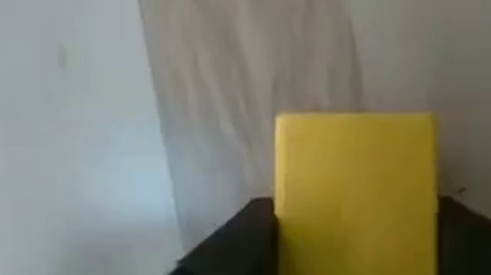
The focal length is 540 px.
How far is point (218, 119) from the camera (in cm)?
11.9
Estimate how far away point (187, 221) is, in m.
0.12
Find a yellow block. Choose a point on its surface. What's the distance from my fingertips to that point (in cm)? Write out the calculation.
Where the fingertips would meet: pixel (349, 225), depth ~ 11.0 cm
Yellow block: pixel (355, 198), depth ~ 9.5 cm
Ahead = object depth - fingertip depth = 9.5 - 11.0 = -1.5 cm
Right of the fingertips ~ 0.0 cm
Down from the fingertips ~ -0.7 cm
Distance = sqrt(ahead**2 + right**2 + down**2) = sqrt((-1.5)**2 + 0.0**2 + (-0.7)**2) = 1.7 cm
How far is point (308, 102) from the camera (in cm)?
11.9
